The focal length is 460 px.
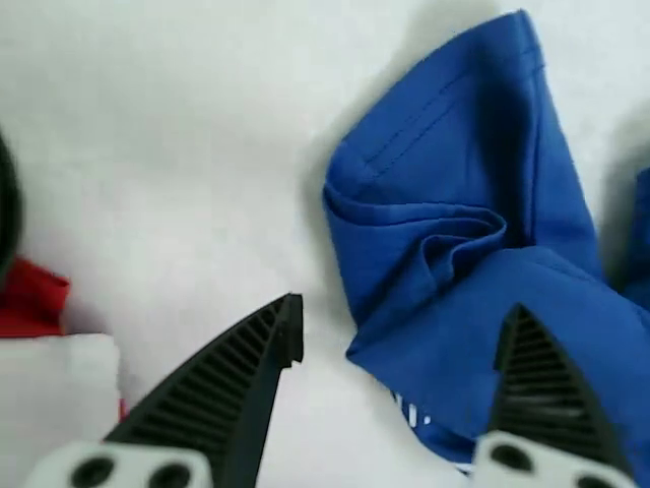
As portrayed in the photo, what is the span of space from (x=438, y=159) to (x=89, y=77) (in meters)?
0.128

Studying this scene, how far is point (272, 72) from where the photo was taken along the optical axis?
0.530ft

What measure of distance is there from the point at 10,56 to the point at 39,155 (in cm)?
3.5

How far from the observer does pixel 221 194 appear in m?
0.178

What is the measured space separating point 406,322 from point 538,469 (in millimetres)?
120

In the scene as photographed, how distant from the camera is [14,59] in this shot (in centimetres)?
15.9

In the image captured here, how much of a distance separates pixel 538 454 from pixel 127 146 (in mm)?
161

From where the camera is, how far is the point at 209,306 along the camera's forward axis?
19.8 centimetres

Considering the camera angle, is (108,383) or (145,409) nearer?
(145,409)

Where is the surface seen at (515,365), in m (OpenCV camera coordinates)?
(0.040, 0.026, 0.098)

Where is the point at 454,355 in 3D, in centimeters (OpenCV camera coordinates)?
(5.3, 4.6, 19.0)

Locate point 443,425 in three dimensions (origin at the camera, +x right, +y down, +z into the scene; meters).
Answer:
(0.055, 0.085, 0.216)

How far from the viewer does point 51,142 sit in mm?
170

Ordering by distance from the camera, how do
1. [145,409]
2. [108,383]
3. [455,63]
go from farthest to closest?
[108,383] → [455,63] → [145,409]

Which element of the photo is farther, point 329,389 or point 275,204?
point 329,389

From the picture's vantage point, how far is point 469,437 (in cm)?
20.3

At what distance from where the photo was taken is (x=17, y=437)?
170mm

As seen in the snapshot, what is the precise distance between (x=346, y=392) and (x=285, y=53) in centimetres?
15.0

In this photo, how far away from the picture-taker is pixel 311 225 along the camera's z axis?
18.4cm

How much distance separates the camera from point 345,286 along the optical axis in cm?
19.0

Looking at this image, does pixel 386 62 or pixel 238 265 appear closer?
pixel 386 62

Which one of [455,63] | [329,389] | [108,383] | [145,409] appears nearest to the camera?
[145,409]

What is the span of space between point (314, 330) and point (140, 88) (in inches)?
4.66
